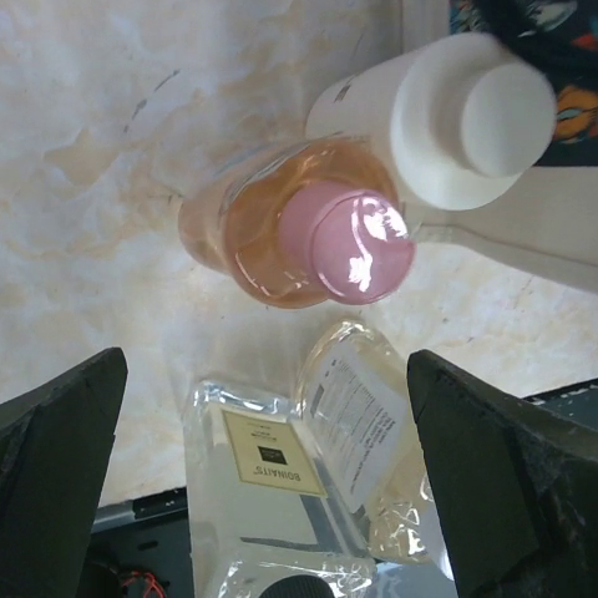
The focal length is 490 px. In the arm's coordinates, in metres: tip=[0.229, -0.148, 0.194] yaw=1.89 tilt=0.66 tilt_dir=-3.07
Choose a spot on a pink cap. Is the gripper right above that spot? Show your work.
Pink cap: at (341, 231)
Going straight down, the gripper lands at: (219, 266)
Gap right in the image ≈ 0.016 m
Gap up in the image ≈ 0.041 m
Image right, in the arm's axes = (cos(yaw), sin(yaw)) = (cos(1.89), sin(1.89)) = (-0.314, 0.949)
Image up, in the arm's axes = (-sin(yaw), cos(yaw)) = (-0.949, -0.314)
Move = gap right · image right + gap up · image up = 0.016 · (-0.314, 0.949) + 0.041 · (-0.949, -0.314) = (-0.044, 0.002) m
Target = tip + move = (0.229, -0.148) + (-0.044, 0.002) = (0.185, -0.146) m
Distance to move = √((-0.044)² + 0.002²) = 0.044 m
Lined up (within 0.02 m)? 0.044 ≥ 0.02, so no
